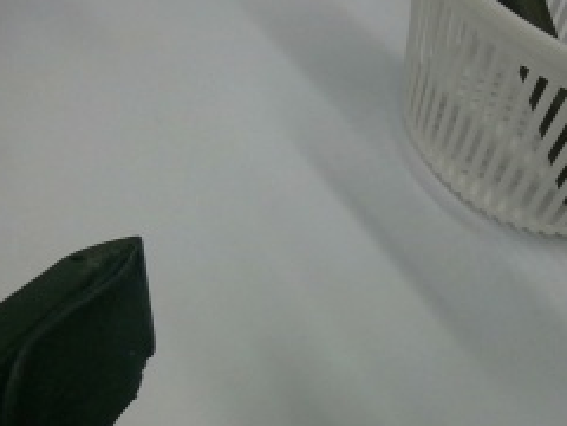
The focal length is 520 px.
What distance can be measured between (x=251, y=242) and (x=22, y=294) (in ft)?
0.494

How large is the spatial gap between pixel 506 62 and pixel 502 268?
0.289ft

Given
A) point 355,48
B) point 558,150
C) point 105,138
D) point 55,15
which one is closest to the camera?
point 558,150

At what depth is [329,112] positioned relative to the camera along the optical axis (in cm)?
26.2

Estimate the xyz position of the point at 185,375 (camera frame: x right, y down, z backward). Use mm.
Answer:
(-35, 59, -191)

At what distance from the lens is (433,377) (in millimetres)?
183

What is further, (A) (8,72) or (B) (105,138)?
(A) (8,72)

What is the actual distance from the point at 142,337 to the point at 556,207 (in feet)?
0.559

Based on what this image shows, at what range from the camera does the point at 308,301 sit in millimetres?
204

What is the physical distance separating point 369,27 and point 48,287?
268 millimetres

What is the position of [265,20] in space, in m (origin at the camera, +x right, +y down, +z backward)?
(-0.009, -0.113, -0.307)

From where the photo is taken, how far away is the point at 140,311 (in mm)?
85

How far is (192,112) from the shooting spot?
0.267m

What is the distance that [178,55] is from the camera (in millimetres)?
291

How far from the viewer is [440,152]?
22.2cm

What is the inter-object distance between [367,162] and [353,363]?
9.8 cm

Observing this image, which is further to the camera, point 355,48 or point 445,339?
point 355,48

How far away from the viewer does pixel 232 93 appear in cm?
27.3

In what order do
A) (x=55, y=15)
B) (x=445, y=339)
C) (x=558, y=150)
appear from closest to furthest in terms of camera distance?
(x=558, y=150)
(x=445, y=339)
(x=55, y=15)

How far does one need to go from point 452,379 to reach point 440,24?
13.1 cm

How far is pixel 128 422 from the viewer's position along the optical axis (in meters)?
0.184

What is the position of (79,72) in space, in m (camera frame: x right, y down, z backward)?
(-0.105, -0.073, -0.287)

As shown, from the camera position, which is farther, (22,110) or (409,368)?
(22,110)
